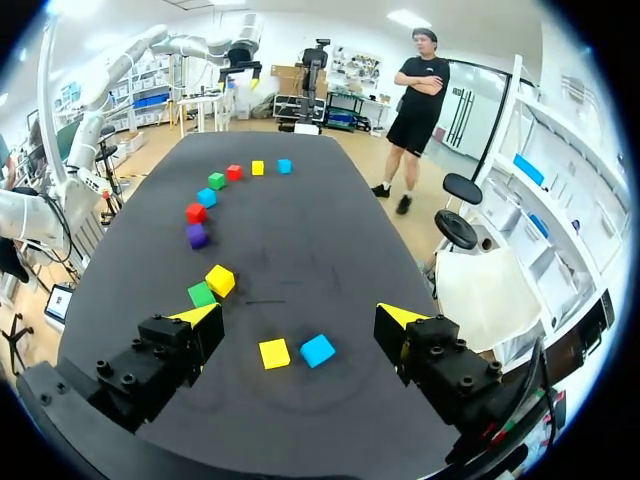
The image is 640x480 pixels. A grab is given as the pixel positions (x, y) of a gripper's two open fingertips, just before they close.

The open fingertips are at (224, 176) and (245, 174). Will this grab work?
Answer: Yes

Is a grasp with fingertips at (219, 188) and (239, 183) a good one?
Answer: No

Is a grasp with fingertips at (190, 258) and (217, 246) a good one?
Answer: No

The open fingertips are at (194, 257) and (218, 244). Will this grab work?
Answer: No

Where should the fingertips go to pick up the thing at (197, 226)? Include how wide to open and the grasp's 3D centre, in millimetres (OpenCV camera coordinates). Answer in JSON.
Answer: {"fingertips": [[184, 245], [211, 234]], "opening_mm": 54, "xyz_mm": [-196, 13, 347]}

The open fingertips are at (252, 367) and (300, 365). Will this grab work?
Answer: Yes

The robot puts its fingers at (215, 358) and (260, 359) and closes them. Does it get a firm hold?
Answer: No

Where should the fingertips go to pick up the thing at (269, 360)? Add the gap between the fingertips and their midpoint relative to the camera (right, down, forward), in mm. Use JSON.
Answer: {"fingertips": [[254, 360], [294, 351]], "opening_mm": 52, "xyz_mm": [-40, 154, 229]}

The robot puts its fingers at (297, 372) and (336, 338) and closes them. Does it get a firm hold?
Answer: Yes

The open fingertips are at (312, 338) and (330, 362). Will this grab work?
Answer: Yes

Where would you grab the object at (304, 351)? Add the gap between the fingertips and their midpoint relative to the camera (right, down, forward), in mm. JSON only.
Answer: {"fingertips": [[298, 363], [332, 343]], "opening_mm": 53, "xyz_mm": [12, 155, 239]}

